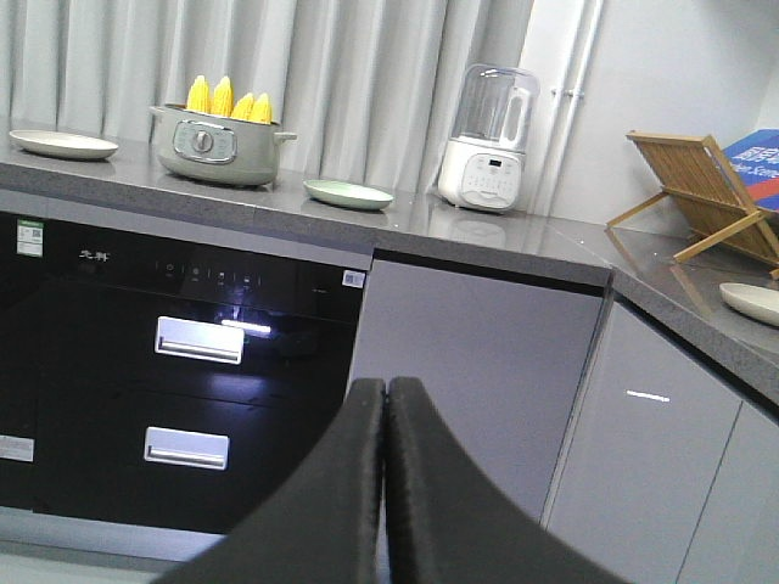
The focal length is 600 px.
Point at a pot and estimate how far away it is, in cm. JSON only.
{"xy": [214, 149], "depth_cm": 116.6}
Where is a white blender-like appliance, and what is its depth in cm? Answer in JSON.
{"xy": [482, 164], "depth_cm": 152.0}
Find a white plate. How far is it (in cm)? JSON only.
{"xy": [61, 145], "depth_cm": 119.9}
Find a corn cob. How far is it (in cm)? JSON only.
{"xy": [199, 97], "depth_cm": 129.9}
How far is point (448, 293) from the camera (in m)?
1.16
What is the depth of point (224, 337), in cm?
116.0
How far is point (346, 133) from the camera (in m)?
1.71
